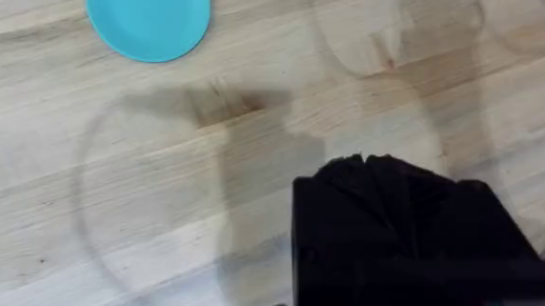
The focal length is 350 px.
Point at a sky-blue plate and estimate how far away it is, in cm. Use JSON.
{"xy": [149, 6], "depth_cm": 34.4}
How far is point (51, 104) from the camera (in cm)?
33.0
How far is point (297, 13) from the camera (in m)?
0.383
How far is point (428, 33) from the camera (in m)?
0.420
